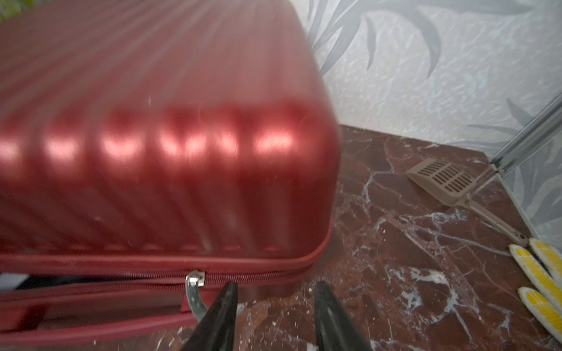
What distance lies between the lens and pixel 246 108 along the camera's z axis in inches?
4.24

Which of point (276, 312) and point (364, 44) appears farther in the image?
point (364, 44)

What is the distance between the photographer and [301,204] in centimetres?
12.0

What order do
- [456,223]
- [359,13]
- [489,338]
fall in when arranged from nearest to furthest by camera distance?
[489,338]
[456,223]
[359,13]

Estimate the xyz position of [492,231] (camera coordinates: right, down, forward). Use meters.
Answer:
(0.375, 0.087, 0.339)

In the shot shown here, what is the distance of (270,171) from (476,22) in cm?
51.0

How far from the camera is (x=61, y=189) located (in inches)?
4.05

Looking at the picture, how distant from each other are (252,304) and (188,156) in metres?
0.231

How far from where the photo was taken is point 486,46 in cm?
37.0

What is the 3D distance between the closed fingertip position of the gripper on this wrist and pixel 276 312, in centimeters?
19.6

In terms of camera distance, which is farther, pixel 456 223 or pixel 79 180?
pixel 456 223

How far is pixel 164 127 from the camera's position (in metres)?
0.101

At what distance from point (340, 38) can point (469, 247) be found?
1.436ft

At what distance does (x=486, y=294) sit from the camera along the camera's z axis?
27.6 centimetres

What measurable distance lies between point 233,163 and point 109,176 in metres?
0.064

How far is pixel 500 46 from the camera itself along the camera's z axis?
365 mm

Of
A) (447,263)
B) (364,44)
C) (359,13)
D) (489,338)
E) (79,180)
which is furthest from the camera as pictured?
(364,44)

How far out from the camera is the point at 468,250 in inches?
12.46

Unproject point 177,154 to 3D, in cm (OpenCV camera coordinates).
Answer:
(-5.0, -1.1, 10.2)

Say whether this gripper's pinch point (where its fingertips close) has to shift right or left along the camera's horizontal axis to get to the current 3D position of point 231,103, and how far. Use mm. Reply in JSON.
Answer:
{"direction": "left", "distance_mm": 24}

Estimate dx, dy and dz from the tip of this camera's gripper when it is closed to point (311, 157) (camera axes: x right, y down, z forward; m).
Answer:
(0.019, -0.060, 0.011)

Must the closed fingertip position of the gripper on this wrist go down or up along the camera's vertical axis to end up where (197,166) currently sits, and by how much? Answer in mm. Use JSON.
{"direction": "up", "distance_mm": 56}

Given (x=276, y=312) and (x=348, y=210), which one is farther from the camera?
(x=348, y=210)

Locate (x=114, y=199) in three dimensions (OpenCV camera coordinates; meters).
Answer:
(-0.089, 0.012, 0.110)

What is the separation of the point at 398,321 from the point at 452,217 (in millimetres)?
215

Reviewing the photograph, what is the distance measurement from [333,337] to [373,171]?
40.4 cm

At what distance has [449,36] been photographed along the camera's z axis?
376 millimetres
